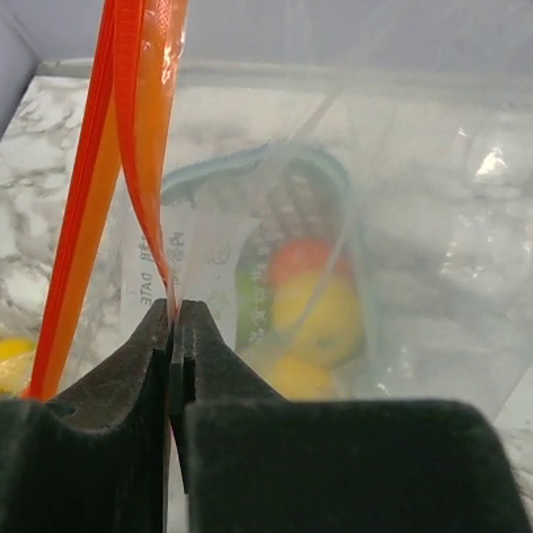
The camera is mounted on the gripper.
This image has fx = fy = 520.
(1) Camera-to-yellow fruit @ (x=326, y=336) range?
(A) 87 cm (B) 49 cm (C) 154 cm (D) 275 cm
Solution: B
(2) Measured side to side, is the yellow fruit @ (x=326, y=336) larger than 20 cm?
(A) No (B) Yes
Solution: A
